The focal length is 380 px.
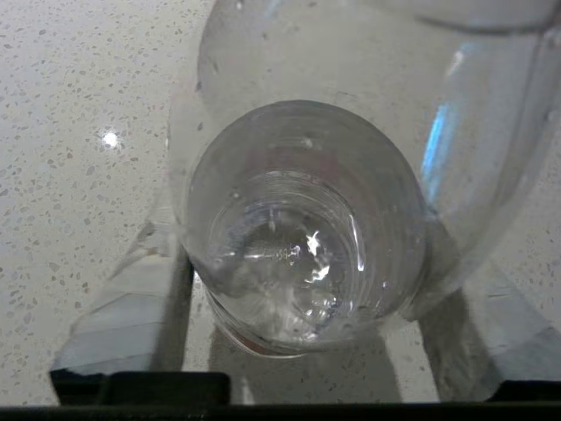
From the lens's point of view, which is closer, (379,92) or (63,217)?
(63,217)

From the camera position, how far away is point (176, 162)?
0.218m

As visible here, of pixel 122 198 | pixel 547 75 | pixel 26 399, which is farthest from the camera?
pixel 547 75

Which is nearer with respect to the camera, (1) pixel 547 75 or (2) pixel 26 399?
(2) pixel 26 399

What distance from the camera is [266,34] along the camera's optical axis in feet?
0.851

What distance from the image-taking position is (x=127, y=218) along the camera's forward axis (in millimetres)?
206

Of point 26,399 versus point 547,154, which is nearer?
point 26,399

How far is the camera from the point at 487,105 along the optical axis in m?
0.260

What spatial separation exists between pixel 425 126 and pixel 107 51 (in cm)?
21.7

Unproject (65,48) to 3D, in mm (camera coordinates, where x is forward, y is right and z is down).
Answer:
(246, -145, -109)

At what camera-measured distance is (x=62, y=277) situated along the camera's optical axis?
0.191 meters

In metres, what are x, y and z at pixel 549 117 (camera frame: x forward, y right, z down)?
(0.265, 0.185, -0.064)

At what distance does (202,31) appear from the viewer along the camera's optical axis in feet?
0.861

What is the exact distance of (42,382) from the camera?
172mm

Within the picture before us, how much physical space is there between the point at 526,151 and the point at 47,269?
298 mm

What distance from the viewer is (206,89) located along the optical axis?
9.42 inches

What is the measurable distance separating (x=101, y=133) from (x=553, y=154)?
295 mm

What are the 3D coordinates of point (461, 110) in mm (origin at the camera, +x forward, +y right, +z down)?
(257, 121, -67)

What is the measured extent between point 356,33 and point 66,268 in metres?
0.241

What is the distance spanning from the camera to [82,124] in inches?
8.89

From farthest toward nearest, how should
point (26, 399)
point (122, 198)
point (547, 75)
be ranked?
point (547, 75) > point (122, 198) > point (26, 399)

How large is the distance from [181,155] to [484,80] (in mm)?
214
